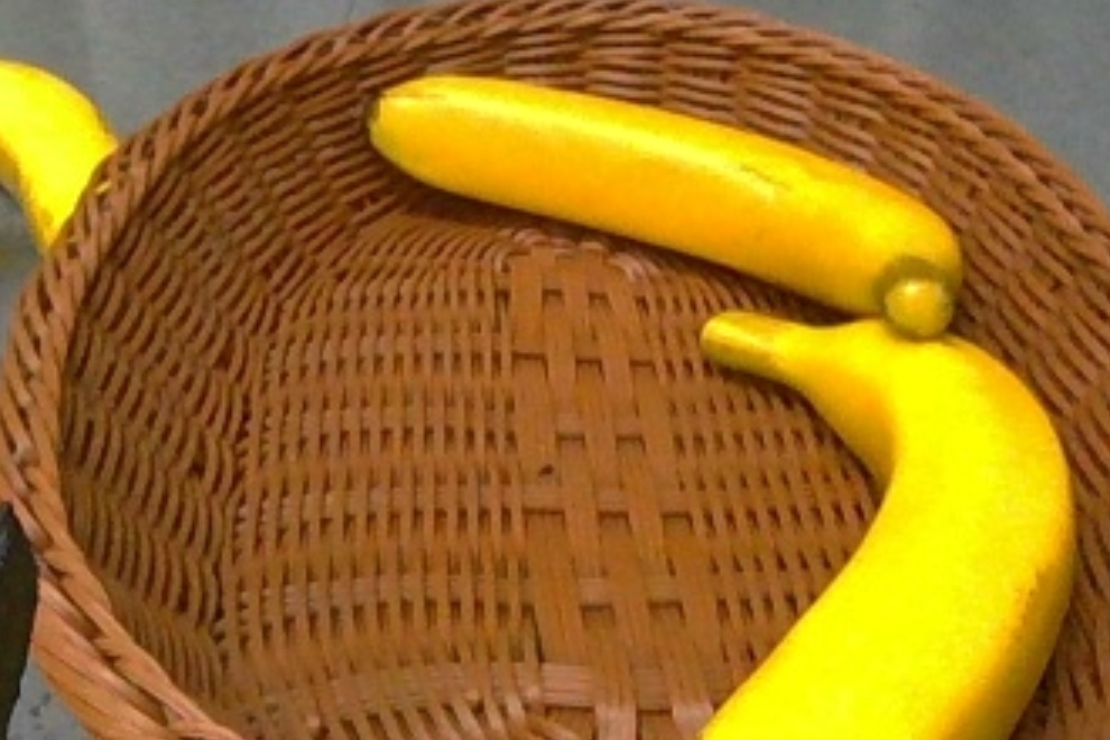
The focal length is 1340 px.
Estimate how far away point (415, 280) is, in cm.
39.9
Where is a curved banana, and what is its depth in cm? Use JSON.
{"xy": [896, 623], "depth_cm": 23.5}
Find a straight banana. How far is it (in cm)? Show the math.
Location: (660, 193)
Opposite edges: (385, 94), (960, 274)
Apparent span = √((960 − 385)² + (274 − 94)²) = 603 px
Physical span ≈ 17.5 cm
Depth = focal length × physical span / apparent span = 1340 × 17.5 / 603 = 38.9 cm
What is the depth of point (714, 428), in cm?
34.0
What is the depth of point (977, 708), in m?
0.225
